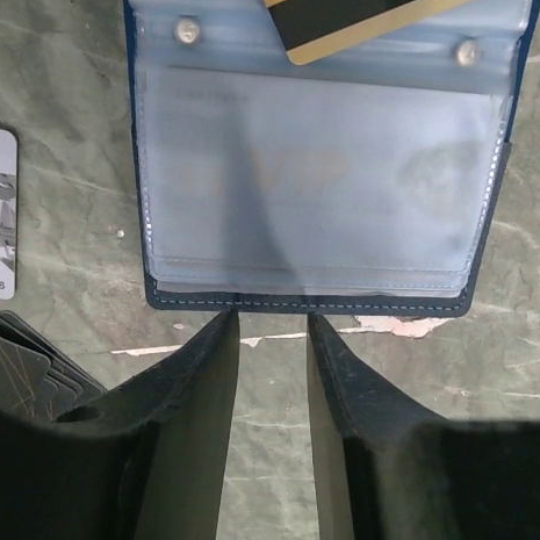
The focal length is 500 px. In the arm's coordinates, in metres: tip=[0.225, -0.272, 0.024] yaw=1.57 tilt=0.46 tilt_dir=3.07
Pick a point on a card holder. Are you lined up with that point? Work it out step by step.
Card holder: pixel (319, 167)
Going straight down, the gripper lands at: (272, 323)
Error right in the image: about 0.013 m
Error up in the image: about 0.048 m
Image right, in the arm's axes = (cos(yaw), sin(yaw)) = (cos(1.57), sin(1.57)) = (0.001, 1.000)
Image up, in the arm's axes = (-sin(yaw), cos(yaw)) = (-1.000, 0.001)
Move = error right * image right + error up * image up = 0.013 * (0.001, 1.000) + 0.048 * (-1.000, 0.001) = (-0.048, 0.013) m
Target = tip + move = (0.225, -0.272) + (-0.048, 0.013) = (0.177, -0.259) m
Distance to move = sqrt((-0.048)^2 + 0.013^2) = 0.050 m
Lined up (within 0.02 m)? 0.050 >= 0.02, so no
